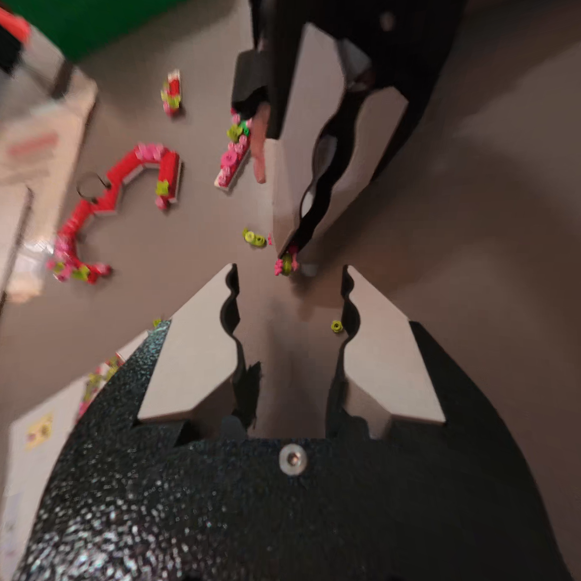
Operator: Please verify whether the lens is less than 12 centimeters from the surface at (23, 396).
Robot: No.
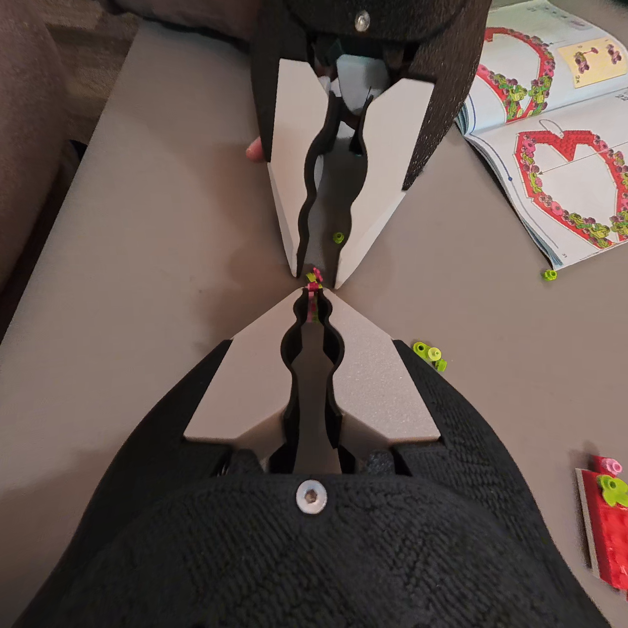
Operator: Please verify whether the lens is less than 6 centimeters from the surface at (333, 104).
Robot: No.
